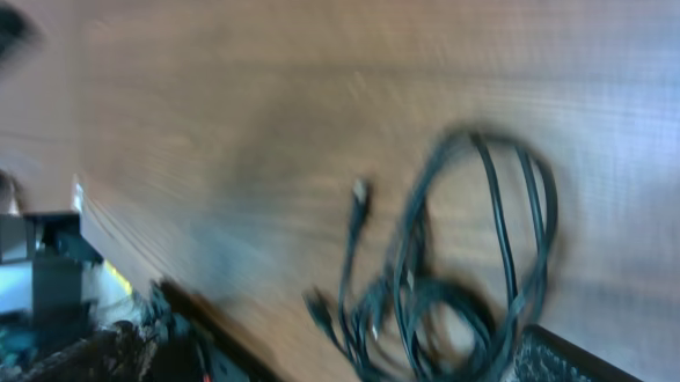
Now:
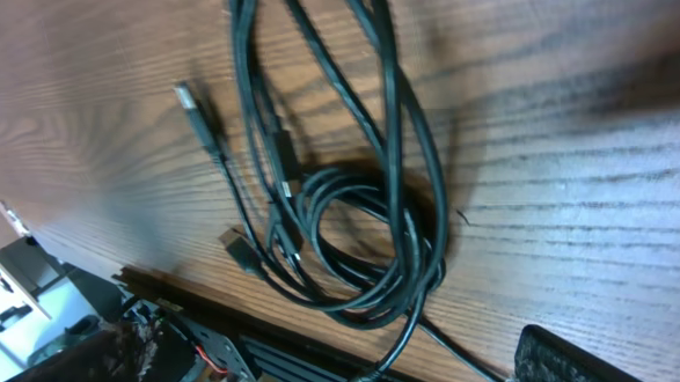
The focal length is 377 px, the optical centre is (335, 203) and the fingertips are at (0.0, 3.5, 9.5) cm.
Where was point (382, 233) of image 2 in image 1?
[452, 339]
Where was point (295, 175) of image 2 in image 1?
[417, 274]
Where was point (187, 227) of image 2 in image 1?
[268, 271]
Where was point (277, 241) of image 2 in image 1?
[360, 313]
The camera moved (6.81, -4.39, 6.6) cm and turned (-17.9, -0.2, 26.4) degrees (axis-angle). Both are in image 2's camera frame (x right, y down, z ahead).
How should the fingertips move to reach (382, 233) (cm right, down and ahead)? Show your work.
In image 1: (452, 339)
Lens distortion: small
With the camera's turn undone = (452, 339) rotated by (17.9, 0.2, -26.4) degrees = (469, 157)
Shift in x = 469 - 382 = 87 px
Pixels from centre = 469 - 335 = 134 px
Depth = (focal length * move right - pixels from centre * move ahead) / shift = (377 * 6.81 - 134 * 6.6) / 87 = (2567.37 - 884.4) / 87 = 1682.97 / 87 = 19.3 cm
Right of the camera = (x - centre x) * depth / focal length = (382 - 335) * 19.3 / 377 = 2.4 cm
Down from the camera = (y - centre y) * depth / focal length = (233 - 203) * 19.3 / 377 = 1.5 cm
From the fingertips = (right, down, depth) - fingertips = (2.4, 1.5, 19.3) - (0.0, 3.5, 9.5) = (2.4, -2.0, 9.8) cm
Is that point where the fingertips would close? no
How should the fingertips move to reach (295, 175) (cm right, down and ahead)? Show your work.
In image 1: (417, 274)
Lens distortion: small
With the camera's turn undone = (417, 274) rotated by (17.9, 0.2, -26.4) degrees = (415, 115)
Shift in x = 415 - 295 = 120 px
Pixels from centre = 415 - 335 = 80 px
Depth = (focal length * move right - pixels from centre * move ahead) / shift = (377 * 6.81 - 80 * 6.6) / 120 = (2567.37 - 528) / 120 = 2039.37 / 120 = 17.0 cm
Right of the camera = (x - centre x) * depth / focal length = (295 - 335) * 17.0 / 377 = -1.8 cm
Down from the camera = (y - centre y) * depth / focal length = (175 - 203) * 17.0 / 377 = -1.3 cm
From the fingertips = (right, down, depth) - fingertips = (-1.8, -1.3, 17.0) - (0.0, 3.5, 9.5) = (-1.8, -4.8, 7.5) cm
Is that point where the fingertips would close? no
